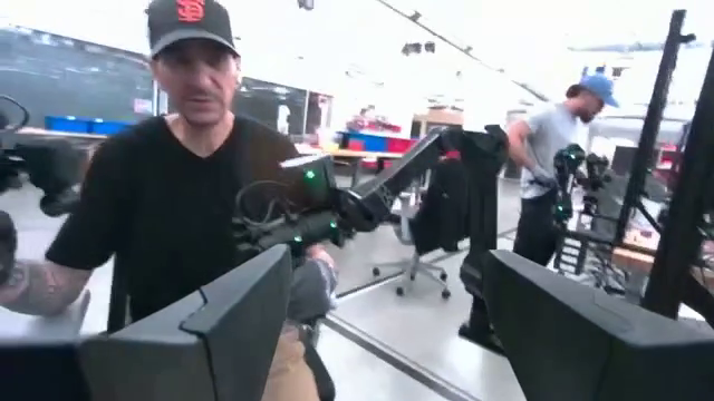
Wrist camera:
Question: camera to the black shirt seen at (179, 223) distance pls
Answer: 67.0 centimeters

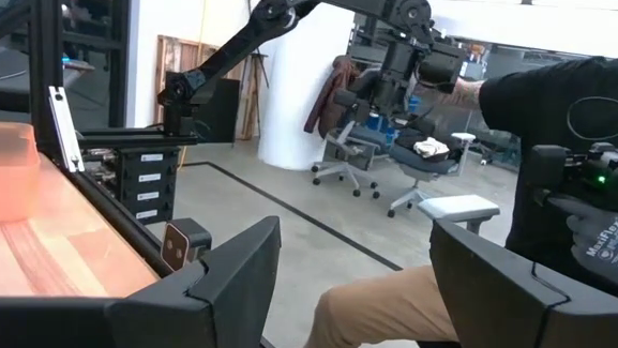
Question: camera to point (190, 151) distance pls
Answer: 358.6 centimeters

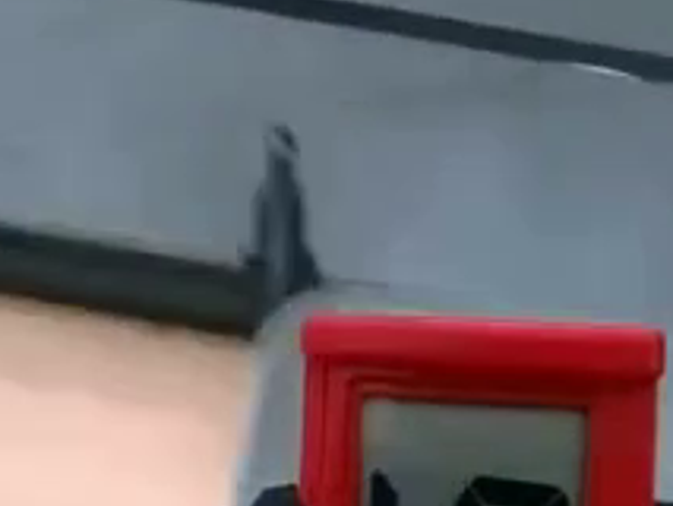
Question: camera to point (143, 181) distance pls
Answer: 153.5 centimeters

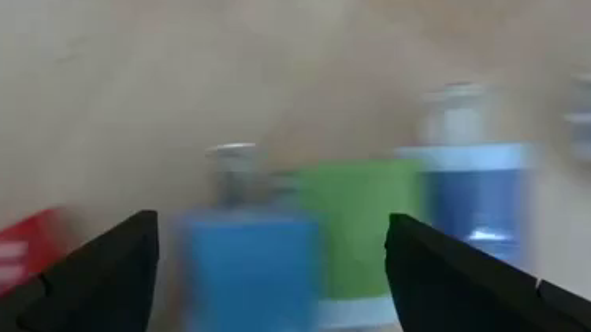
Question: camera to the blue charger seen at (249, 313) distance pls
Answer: 10.6 centimeters

